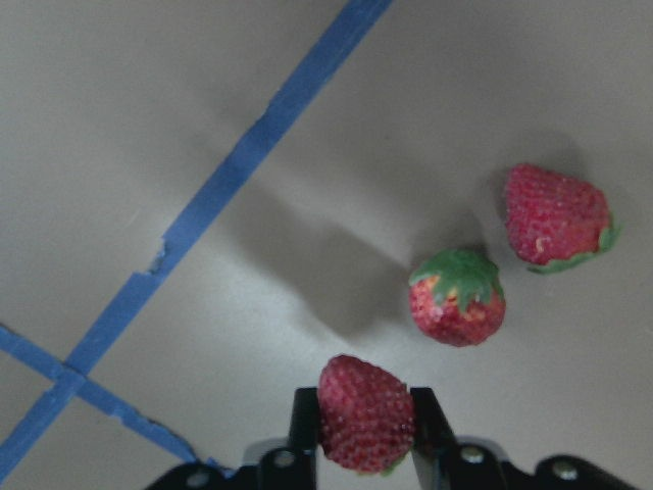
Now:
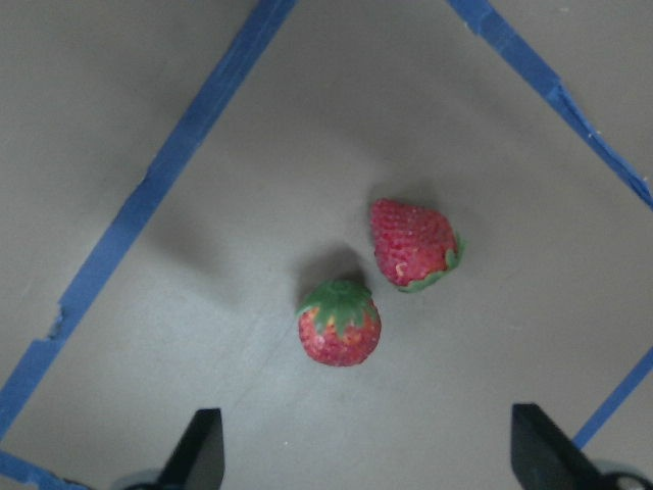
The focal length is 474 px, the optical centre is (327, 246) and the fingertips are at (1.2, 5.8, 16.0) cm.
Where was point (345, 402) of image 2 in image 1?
[444, 387]
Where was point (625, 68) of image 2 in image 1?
out of view
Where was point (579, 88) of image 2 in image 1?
out of view
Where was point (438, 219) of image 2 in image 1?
[593, 193]
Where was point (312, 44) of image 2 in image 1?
out of view
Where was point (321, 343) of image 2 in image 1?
[439, 316]
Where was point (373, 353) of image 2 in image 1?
[494, 335]
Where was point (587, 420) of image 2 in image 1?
out of view
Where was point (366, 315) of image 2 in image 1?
[494, 292]
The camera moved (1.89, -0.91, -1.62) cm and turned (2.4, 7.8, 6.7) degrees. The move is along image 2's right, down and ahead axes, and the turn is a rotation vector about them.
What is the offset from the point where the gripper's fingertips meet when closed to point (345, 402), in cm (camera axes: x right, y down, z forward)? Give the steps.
Match in image 1: (444, 387)
Lens distortion: small
Without the rotation = (444, 387) rotated by (-2.4, -7.8, -6.7) degrees = (395, 394)
Shift in x = 395 - 345 = 50 px
Pixels from centre = 395 - 327 = 68 px
Depth = (focal length × move right - pixels from centre × move ahead) / shift = (474 × 1.89 - 68 × (-1.62)) / 50 = (895.86 - (-110.16)) / 50 = 1006.02 / 50 = 20.1 cm
Right of the camera = (x - centre x) × depth / focal length = (345 - 327) × 20.1 / 474 = 0.8 cm
Down from the camera = (y - centre y) × depth / focal length = (402 - 246) × 20.1 / 474 = 6.6 cm
Offset = (right, down, depth) - fingertips = (0.8, 6.6, 20.1) - (1.2, 5.8, 16.0) = (-0.4, 0.8, 4.1) cm
Would the fingertips close on that exact spot? no
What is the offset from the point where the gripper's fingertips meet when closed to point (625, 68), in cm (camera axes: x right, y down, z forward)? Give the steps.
Match in image 1: out of view, so can't triangulate
Estimated depth ≈ 18.8 cm
Right of the camera = (x - centre x) × depth / focal length = (625 - 327) × 18.8 / 474 = 11.8 cm
Down from the camera = (y - centre y) × depth / focal length = (68 - 246) × 18.8 / 474 = -7.1 cm
Offset = (right, down, depth) - fingertips = (11.8, -7.1, 18.8) - (1.2, 5.8, 16.0) = (10.6, -12.9, 2.8) cm
Would the fingertips close on that exact spot? no
